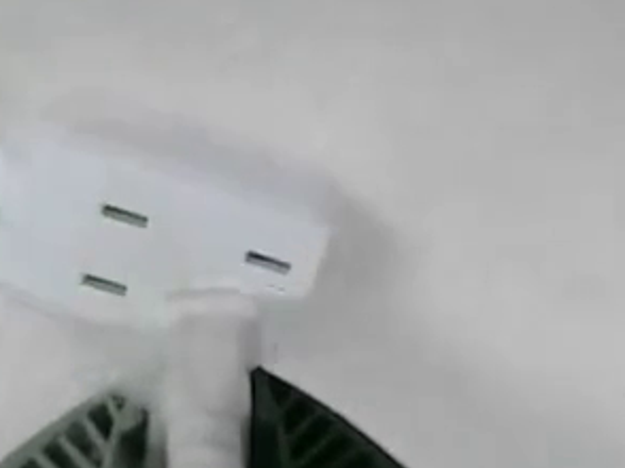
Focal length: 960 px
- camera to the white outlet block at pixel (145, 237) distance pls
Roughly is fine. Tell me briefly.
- 6 inches.
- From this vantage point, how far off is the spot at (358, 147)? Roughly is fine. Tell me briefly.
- Approximately 6 inches.
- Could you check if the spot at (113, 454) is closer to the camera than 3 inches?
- no
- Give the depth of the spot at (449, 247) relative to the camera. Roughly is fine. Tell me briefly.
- 6 inches or so.
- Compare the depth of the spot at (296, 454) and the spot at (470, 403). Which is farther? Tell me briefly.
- The spot at (470, 403).
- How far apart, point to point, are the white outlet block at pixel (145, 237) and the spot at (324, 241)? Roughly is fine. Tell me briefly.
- Around 1 inch.
